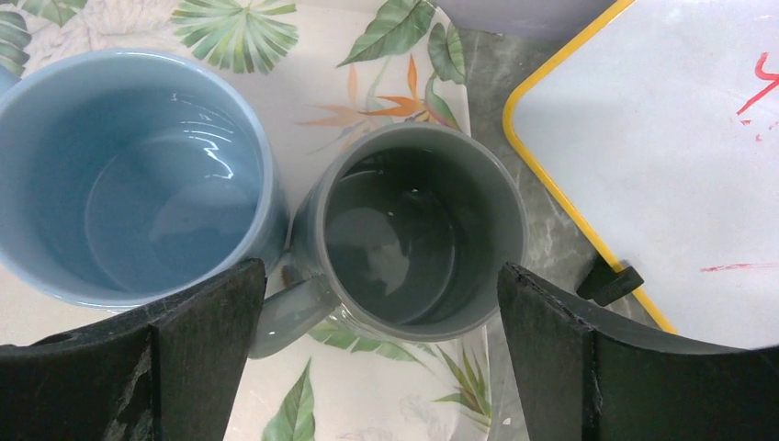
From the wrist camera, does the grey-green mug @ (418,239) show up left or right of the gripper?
Right.
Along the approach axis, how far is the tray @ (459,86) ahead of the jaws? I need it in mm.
155 mm.
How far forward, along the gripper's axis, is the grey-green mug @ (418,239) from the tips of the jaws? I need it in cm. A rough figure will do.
7 cm.
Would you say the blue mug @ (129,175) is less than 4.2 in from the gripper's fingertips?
No.
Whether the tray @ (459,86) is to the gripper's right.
Yes.
